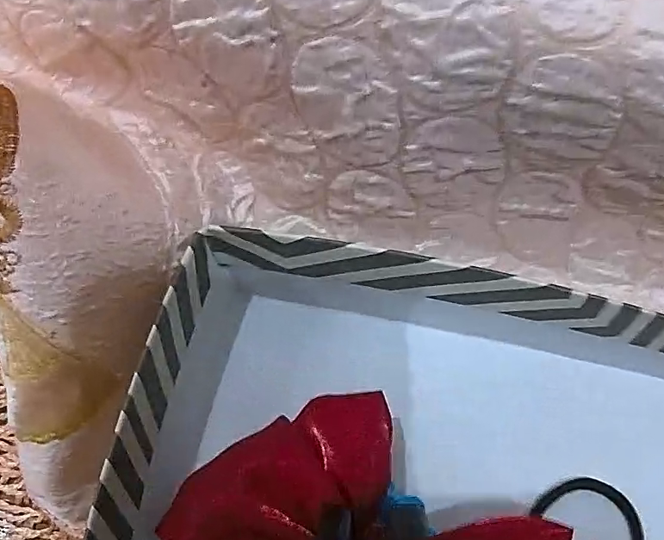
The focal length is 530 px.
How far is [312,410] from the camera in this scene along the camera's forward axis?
5.12 inches

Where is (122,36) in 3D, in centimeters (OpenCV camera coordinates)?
(-5.7, -6.7, 12.8)

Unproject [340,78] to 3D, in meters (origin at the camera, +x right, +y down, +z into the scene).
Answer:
(0.001, -0.048, 0.127)

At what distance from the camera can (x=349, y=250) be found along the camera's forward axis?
0.142 metres

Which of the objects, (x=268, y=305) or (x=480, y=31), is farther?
(x=268, y=305)

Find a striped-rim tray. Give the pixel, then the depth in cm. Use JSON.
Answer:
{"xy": [547, 301], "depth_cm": 13.8}

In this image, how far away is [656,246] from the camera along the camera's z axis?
16.4 cm

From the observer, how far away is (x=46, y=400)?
12.3 cm

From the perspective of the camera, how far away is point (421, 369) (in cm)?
15.8

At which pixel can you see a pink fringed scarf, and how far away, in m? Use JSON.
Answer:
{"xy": [461, 64], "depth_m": 0.114}

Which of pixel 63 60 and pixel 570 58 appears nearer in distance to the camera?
pixel 570 58

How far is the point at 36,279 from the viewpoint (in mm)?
115

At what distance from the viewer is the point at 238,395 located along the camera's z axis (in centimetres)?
15.7

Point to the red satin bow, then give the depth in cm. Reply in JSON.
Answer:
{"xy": [288, 496], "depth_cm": 11.9}

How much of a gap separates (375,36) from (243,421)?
0.113 meters

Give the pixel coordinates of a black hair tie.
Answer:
(629,530)

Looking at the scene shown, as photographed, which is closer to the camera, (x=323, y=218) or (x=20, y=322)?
(x=20, y=322)

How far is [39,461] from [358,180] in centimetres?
12.4

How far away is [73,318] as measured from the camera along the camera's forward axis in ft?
0.403

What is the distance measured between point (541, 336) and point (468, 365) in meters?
0.025

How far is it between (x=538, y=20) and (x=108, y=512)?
15.1 centimetres
